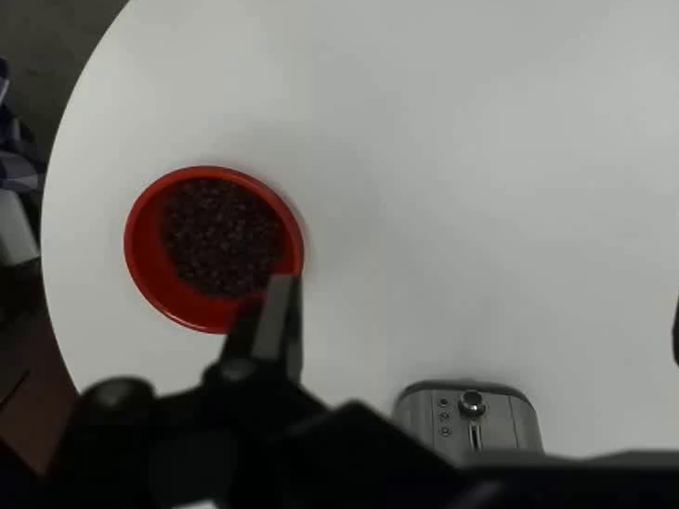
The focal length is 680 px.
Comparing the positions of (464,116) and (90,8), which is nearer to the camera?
(464,116)

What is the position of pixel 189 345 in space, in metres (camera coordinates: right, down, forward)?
(-0.165, 0.101, 0.763)

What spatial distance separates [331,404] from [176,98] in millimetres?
376

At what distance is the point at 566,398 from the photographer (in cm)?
74.5

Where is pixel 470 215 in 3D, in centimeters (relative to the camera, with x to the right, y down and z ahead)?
(12.7, -3.8, 65.8)

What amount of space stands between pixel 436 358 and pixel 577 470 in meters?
0.651

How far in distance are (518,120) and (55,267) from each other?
0.501 m

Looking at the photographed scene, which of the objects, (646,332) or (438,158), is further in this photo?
(646,332)

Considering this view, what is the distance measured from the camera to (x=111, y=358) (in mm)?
783

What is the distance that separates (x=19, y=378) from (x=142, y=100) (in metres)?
0.874

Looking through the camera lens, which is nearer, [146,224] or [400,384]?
[146,224]

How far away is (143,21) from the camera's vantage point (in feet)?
1.992

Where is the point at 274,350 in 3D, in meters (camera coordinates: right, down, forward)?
(-0.012, 0.017, 0.125)

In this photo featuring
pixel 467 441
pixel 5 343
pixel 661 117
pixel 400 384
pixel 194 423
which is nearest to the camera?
pixel 194 423

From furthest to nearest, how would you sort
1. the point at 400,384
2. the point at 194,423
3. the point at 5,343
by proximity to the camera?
1. the point at 5,343
2. the point at 400,384
3. the point at 194,423

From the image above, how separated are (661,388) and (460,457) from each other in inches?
9.63

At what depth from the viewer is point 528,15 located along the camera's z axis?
22.31 inches

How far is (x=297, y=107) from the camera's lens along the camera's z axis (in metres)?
0.627

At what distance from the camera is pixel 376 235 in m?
0.678

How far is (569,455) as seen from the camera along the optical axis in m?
0.779

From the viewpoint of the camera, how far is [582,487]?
3.65 inches

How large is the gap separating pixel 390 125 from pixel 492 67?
0.105m

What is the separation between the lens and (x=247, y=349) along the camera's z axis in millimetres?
126
